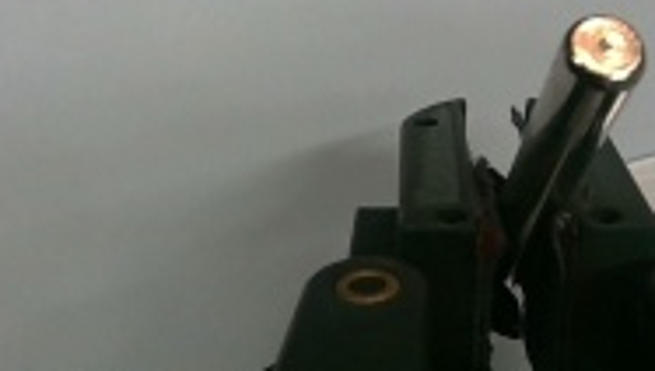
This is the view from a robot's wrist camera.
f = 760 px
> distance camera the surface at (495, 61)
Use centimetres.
around 13.2 centimetres
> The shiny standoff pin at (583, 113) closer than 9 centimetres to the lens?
yes
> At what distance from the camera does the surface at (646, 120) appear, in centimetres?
around 12.7 centimetres
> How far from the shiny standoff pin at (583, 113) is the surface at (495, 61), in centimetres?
around 6.9 centimetres
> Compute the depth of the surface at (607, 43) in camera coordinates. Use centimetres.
around 6.1 centimetres
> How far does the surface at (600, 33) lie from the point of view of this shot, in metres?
around 0.062 metres
